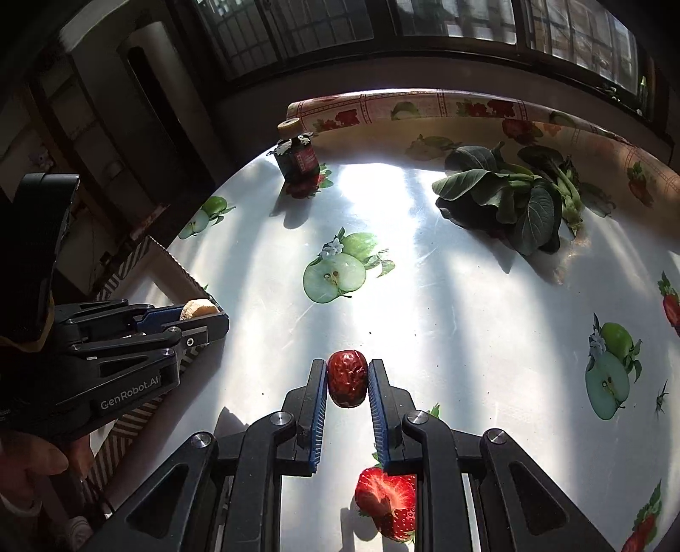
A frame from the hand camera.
1. What's the camera's distance to the spot at pixel x=273, y=160?
40.8 cm
2. Now find how far the spot at pixel x=552, y=224 is from the spot at pixel x=338, y=457.
25.9 cm
3. Let me check the distance from the spot at pixel x=273, y=160 to the spot at pixel x=193, y=264.
23.8 cm
4. If I'm looking through this camera, how far away is the spot at pixel x=338, y=457?
15.4 cm
5. I'd like to know the distance between the spot at pixel x=273, y=138 and the spot at pixel x=194, y=163.
59.4 cm
6. Out of the spot at pixel x=194, y=163 and the spot at pixel x=381, y=98, which one is the farther away?
The spot at pixel x=194, y=163
7. Answer this for the image: the spot at pixel x=552, y=224 closer to the camera than the spot at pixel x=193, y=264?
Yes
8. Does the gap between the lens and the spot at pixel x=273, y=138 exceed 92 cm?
Yes
